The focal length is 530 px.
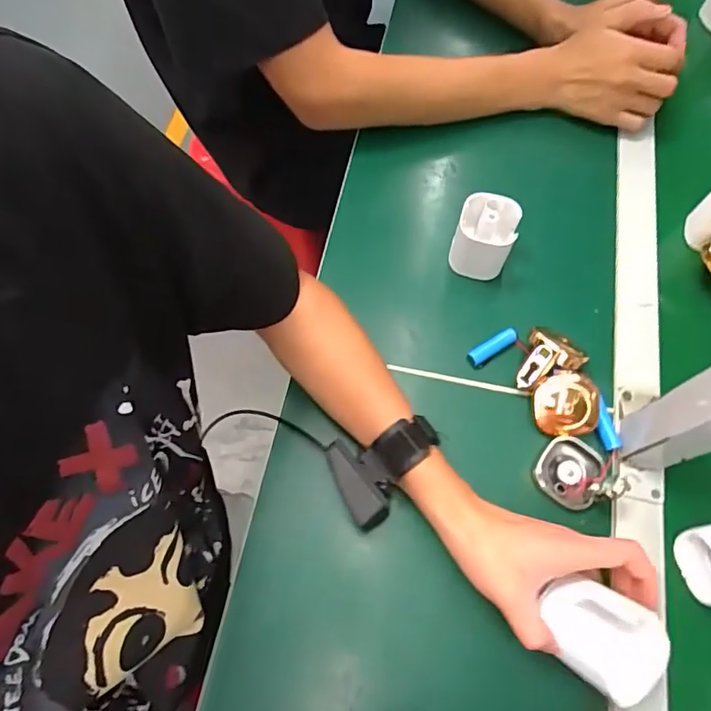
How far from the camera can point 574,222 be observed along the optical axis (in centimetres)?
56.6

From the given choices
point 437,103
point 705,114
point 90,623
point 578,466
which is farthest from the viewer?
point 705,114

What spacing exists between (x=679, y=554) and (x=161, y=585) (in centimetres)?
39.3

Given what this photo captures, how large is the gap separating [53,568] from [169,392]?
0.137 meters

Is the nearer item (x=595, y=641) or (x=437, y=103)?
(x=595, y=641)

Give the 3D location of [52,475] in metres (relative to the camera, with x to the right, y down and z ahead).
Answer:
(-0.149, 0.059, 0.259)

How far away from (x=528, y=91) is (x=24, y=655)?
0.659 m

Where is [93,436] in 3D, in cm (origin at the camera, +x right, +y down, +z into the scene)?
(-13.3, 4.1, 26.8)

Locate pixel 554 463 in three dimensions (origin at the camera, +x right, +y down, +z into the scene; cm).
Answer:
(17.2, 9.3, 45.5)

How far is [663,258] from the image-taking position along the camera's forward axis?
0.596m

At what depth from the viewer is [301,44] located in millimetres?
496

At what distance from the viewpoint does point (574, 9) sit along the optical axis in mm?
604

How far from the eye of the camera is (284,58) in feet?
1.683

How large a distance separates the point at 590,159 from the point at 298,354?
0.406m

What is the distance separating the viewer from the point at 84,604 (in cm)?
30.5

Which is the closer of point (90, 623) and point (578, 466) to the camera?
point (90, 623)

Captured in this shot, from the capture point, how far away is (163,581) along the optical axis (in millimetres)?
342

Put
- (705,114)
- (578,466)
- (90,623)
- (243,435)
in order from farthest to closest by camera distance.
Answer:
(243,435) > (705,114) > (578,466) > (90,623)

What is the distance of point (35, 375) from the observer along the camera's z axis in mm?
250

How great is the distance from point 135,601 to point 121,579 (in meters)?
0.020

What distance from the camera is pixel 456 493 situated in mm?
390

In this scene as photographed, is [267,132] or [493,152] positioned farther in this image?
[267,132]

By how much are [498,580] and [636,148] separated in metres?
0.513
